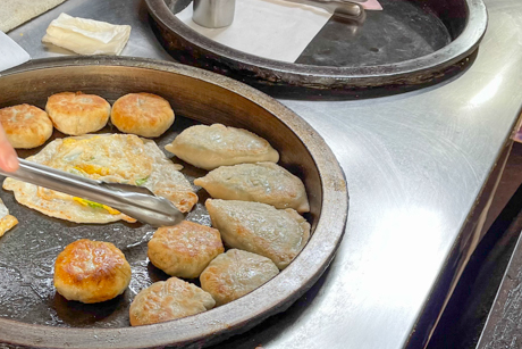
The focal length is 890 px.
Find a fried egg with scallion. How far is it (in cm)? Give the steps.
Position in the image: (109, 169)
Edge pixels: (5, 183), (179, 169)
Span in the image = √((179 − 5)² + (183 − 169)²) = 175 px
Actual span ≈ 19.8 cm
Distance = focal length × actual span ÷ span in the image = 890 × 19.8 ÷ 175 = 100.7 cm
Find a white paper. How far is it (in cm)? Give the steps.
Position in the image: (266, 27)
Edge pixels: (178, 18), (322, 27)
Span in the image = √((322 − 178)² + (27 − 18)²) = 144 px
Actual span ≈ 20.0 cm
Distance = focal length × actual span ÷ span in the image = 890 × 20.0 ÷ 144 = 123.6 cm
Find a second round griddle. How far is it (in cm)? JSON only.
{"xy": [36, 240], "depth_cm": 91.9}
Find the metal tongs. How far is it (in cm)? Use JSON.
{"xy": [87, 188], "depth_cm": 81.5}
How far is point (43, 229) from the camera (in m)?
0.936
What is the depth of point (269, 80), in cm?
105.8
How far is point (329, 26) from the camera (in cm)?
123.6
